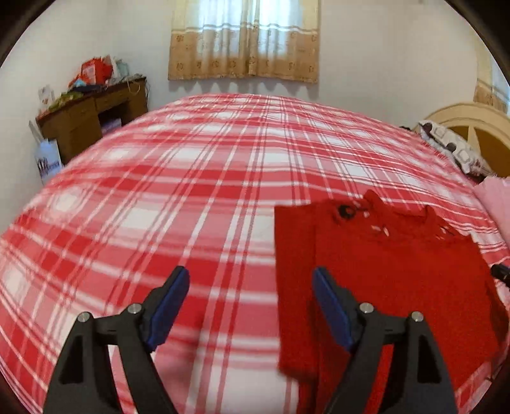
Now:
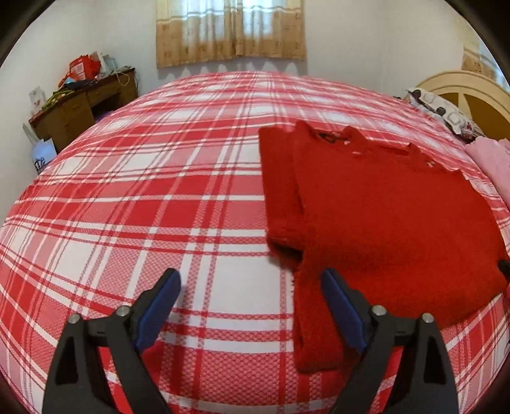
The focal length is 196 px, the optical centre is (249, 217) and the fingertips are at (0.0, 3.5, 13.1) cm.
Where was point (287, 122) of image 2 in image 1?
[304, 181]
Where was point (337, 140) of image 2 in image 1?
[357, 212]
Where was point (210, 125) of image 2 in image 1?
[219, 177]
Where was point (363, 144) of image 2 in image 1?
[382, 215]
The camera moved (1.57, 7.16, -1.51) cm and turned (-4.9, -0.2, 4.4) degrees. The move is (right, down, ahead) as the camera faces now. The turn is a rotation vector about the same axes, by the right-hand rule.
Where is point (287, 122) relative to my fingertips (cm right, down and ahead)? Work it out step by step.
Match in image 1: (304, 181)
Lens distortion: too large to triangulate
Depth by eye ≈ 28.8 cm
Right of the camera ≈ 6.3 cm
Down from the camera ≈ -15.5 cm
From the fingertips = (right, down, depth) - fingertips = (6.3, -15.5, 28.8) - (0.0, 3.5, 13.1) = (6.3, -19.0, 15.7) cm
Between the fingers? no
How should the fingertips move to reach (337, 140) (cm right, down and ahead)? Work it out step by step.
Match in image 1: (357, 212)
Lens distortion: too large to triangulate
Depth by eye ≈ 24.2 cm
Right of the camera ≈ 12.5 cm
Down from the camera ≈ -11.0 cm
From the fingertips = (right, down, depth) - fingertips = (12.5, -11.0, 24.2) - (0.0, 3.5, 13.1) = (12.5, -14.5, 11.1) cm
Between the fingers? no
